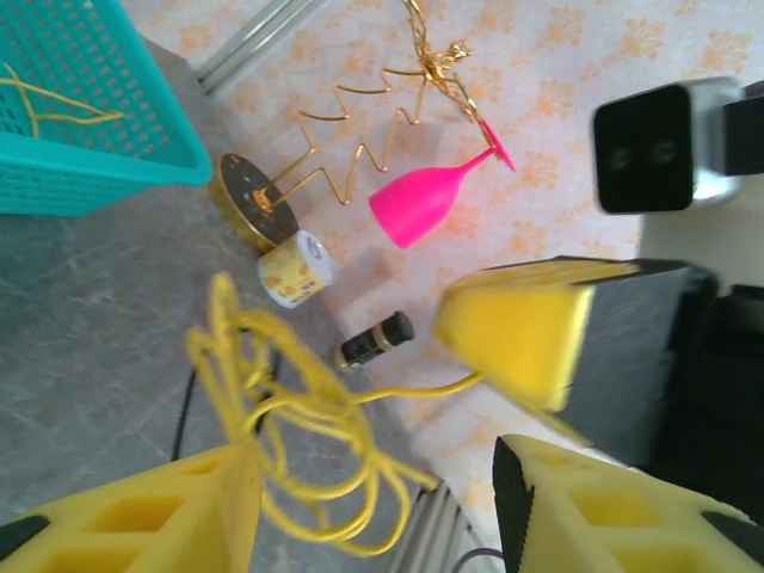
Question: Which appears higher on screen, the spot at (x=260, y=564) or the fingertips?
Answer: the fingertips

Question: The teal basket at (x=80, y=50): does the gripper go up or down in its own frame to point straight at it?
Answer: up

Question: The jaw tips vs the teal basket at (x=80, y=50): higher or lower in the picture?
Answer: lower

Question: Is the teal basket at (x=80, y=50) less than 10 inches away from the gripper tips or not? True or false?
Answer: false

